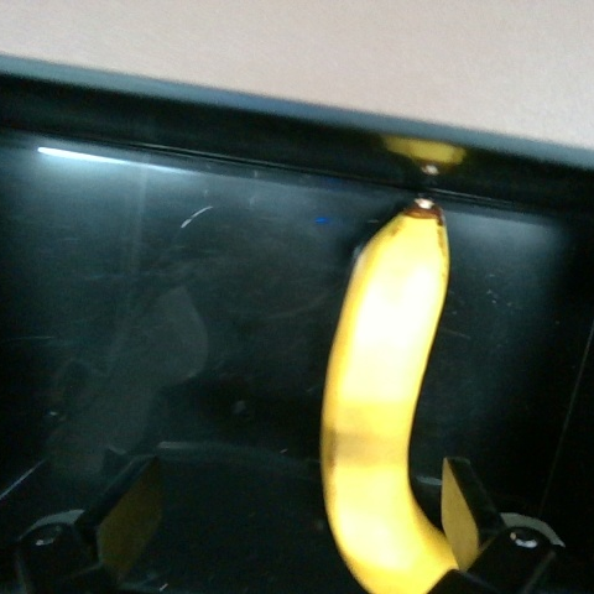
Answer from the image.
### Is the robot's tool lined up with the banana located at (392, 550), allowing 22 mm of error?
No.

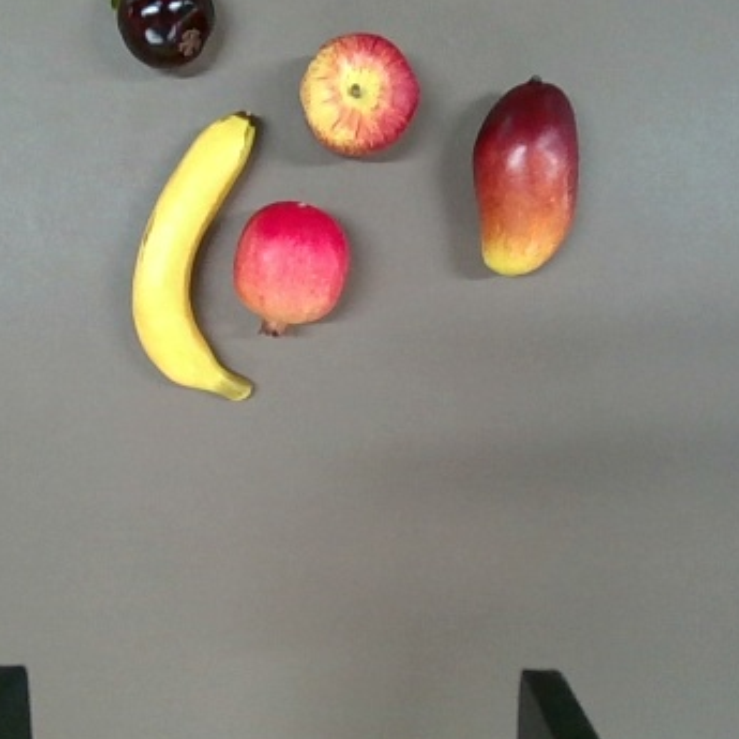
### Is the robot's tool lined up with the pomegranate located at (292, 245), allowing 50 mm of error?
No.

